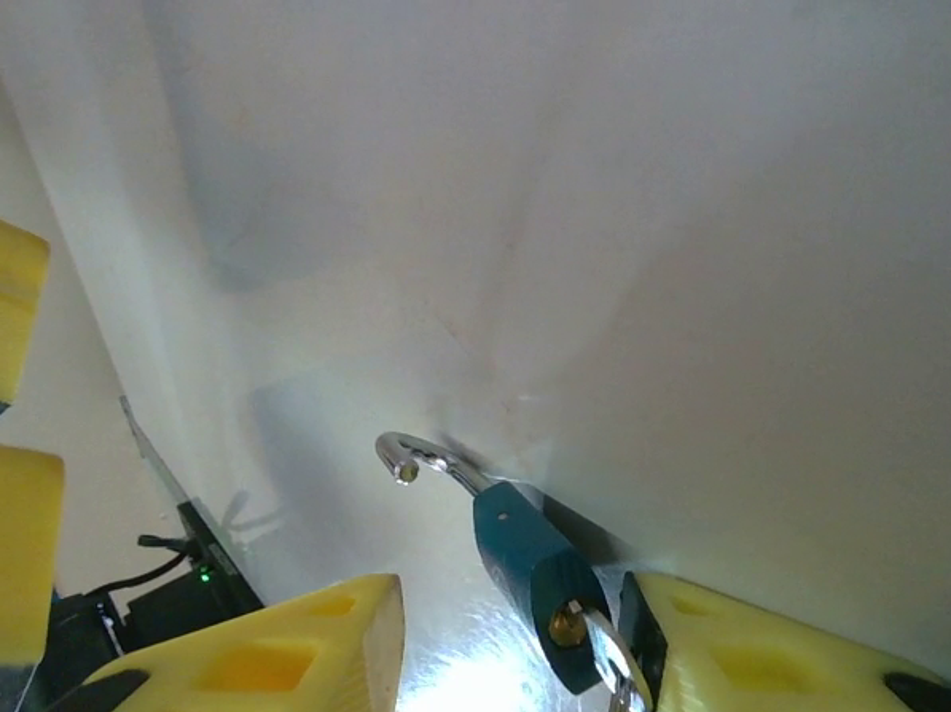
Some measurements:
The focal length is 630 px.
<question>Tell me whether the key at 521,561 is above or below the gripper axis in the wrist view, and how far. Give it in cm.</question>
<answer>Up by 0.7 centimeters.</answer>
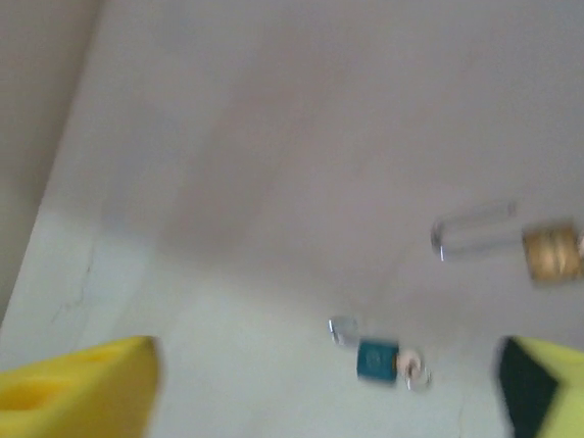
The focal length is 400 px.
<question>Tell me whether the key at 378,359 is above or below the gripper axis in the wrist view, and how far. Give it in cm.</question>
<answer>Down by 12.8 centimeters.</answer>
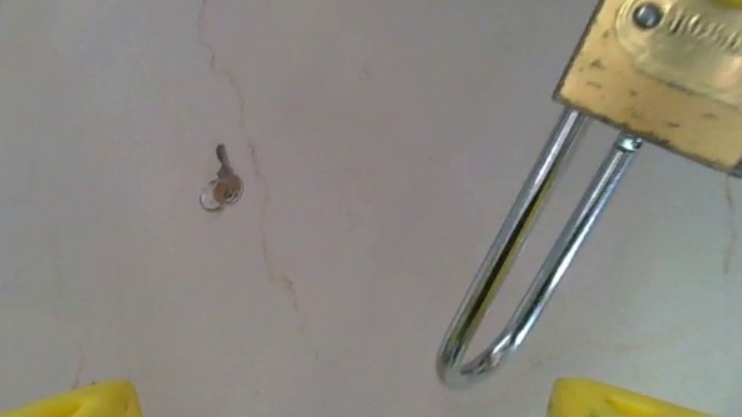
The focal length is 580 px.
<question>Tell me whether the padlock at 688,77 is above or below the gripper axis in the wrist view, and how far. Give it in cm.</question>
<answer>Up by 5.4 centimeters.</answer>
